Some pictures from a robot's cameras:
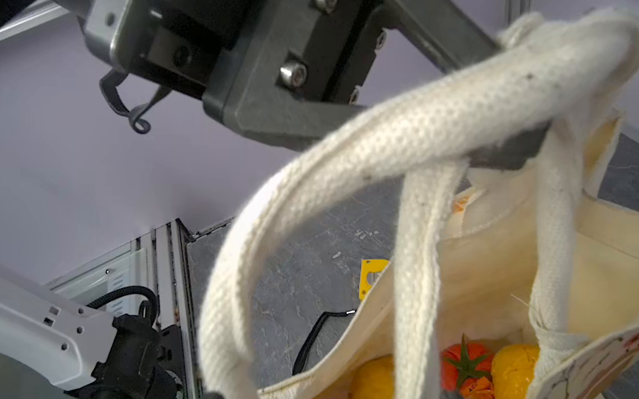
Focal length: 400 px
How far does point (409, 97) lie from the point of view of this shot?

3.6 inches

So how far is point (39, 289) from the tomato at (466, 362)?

15.9 inches

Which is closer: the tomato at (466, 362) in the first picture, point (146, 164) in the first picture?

the tomato at (466, 362) in the first picture

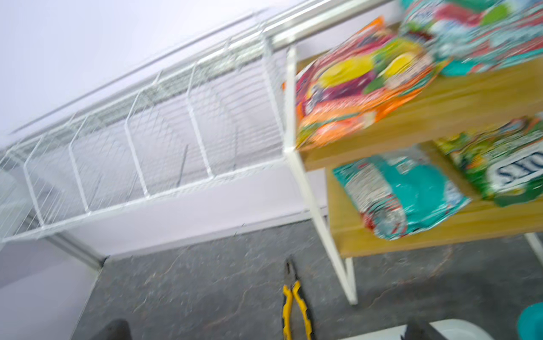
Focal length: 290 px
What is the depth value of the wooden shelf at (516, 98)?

9.0 inches

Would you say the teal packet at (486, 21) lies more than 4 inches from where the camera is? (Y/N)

Y

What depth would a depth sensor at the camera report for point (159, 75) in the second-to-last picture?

4.4 inches

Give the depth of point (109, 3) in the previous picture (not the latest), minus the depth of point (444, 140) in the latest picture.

-12.4 inches

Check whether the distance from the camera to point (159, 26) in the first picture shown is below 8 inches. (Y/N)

Y

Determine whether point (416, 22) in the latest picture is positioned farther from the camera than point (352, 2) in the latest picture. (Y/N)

N

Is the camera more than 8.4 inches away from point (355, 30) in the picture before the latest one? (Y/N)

N

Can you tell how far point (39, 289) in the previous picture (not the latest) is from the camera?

14.5 inches

